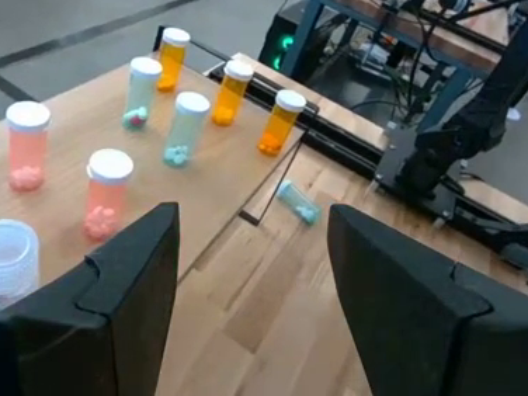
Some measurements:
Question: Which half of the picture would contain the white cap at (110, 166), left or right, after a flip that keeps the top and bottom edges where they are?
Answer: right

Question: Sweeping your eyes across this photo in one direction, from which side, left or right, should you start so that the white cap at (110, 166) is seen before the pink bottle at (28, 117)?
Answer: right

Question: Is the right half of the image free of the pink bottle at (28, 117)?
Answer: yes

